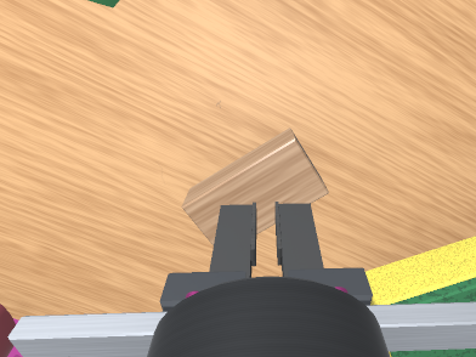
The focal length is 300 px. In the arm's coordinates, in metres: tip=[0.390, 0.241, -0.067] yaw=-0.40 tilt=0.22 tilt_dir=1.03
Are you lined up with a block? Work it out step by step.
Block: pixel (258, 182)
Spot straight below the gripper: (263, 185)
Offset right in the picture ≈ -0.003 m
Offset up in the picture ≈ 0.001 m
Picture right, in the arm's axes = (cos(yaw), sin(yaw)) = (cos(-0.40), sin(-0.40)) = (0.921, -0.389)
Picture up, in the arm's axes = (-sin(yaw), cos(yaw)) = (0.389, 0.921)
Move = offset right × picture right + offset up × picture up = -0.003 × (0.921, -0.389) + 0.001 × (0.389, 0.921) = (-0.002, 0.002) m
Goal = tip + move = (0.390, 0.241) + (-0.002, 0.002) = (0.388, 0.243) m
Length of the move = √((-0.002)² + 0.002²) = 0.003 m
Lined up (within 0.02 m)? 0.003 < 0.02, so yes
